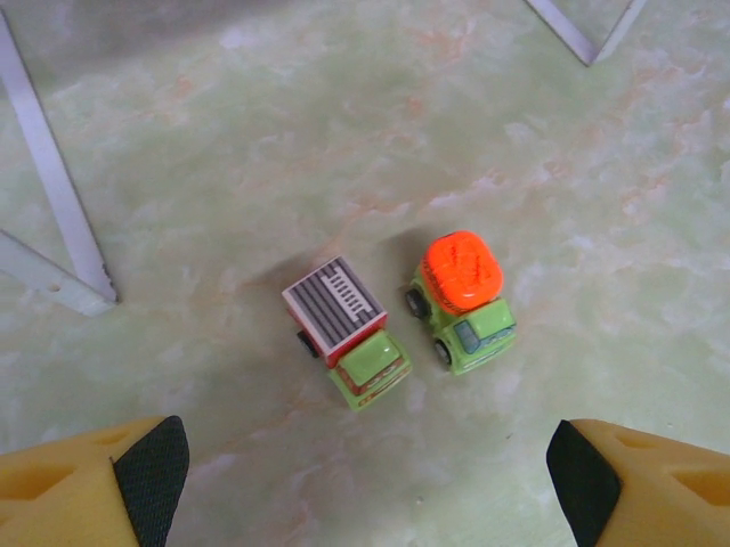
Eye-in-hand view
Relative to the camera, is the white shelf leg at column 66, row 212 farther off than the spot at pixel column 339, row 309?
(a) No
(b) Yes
b
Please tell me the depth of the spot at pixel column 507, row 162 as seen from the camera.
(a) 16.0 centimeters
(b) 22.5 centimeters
b
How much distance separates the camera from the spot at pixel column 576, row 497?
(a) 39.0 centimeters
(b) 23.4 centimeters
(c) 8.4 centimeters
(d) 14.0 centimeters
c
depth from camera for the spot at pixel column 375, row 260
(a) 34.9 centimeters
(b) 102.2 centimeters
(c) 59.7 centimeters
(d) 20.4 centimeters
d
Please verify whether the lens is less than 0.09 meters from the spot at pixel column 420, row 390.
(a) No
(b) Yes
a
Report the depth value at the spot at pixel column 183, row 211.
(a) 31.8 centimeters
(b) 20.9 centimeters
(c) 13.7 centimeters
b
